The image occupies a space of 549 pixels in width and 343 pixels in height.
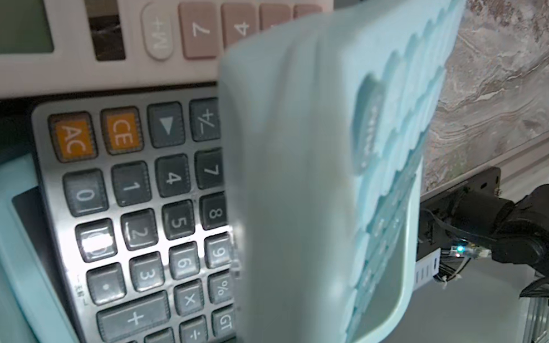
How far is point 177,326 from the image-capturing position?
180mm

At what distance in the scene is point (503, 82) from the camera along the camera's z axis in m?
0.52

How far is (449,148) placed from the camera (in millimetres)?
475

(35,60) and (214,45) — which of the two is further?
(214,45)

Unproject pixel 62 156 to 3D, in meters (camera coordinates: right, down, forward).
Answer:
(-0.081, -0.005, 0.143)

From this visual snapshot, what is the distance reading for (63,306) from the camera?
0.15 meters

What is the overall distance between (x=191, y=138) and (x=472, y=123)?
1.445 feet

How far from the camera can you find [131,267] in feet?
0.53

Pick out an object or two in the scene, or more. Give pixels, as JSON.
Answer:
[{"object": "blue calculator", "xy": [297, 194]}]

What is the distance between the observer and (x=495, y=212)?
0.45m

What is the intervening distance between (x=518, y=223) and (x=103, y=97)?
0.44 meters

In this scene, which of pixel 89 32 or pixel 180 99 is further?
pixel 180 99

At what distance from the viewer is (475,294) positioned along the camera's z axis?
60.1 centimetres

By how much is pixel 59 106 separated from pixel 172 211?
59 millimetres

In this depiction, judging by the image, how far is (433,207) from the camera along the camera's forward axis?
0.47 meters

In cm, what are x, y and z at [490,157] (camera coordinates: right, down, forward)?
(30.7, -1.5, 53.8)

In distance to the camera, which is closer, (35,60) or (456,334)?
(35,60)
